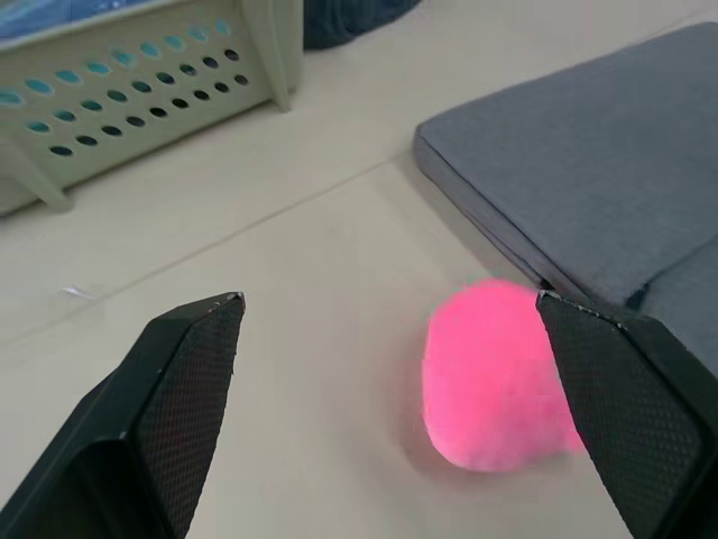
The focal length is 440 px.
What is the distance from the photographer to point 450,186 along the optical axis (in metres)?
0.332

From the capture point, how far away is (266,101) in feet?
1.241

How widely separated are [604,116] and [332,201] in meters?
0.218

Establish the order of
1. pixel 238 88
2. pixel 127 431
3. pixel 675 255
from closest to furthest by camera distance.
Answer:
1. pixel 127 431
2. pixel 675 255
3. pixel 238 88

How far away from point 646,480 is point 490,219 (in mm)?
252

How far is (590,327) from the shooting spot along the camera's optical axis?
0.082m

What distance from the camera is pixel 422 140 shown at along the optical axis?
13.46 inches

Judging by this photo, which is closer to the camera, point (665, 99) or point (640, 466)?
point (640, 466)

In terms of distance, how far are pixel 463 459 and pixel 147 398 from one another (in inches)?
6.74

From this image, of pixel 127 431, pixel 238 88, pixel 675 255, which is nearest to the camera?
pixel 127 431

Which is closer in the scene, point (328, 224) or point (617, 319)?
point (617, 319)

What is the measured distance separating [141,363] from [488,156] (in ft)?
0.983

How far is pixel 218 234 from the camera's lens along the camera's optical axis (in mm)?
335

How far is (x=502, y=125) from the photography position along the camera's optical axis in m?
0.339

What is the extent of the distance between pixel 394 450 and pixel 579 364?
0.155m

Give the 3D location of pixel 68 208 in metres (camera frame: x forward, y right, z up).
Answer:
(0.355, -0.236, 0.048)

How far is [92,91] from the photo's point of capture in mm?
285

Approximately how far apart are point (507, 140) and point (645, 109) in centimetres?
11.3

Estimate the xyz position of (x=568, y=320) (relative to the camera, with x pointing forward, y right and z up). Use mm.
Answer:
(92, 44, -11)

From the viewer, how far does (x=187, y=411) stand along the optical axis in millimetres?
70

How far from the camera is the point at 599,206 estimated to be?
10.97 inches

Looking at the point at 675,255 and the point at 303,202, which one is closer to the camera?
the point at 675,255

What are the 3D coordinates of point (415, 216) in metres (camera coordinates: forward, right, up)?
(0.337, 0.043, 0.039)
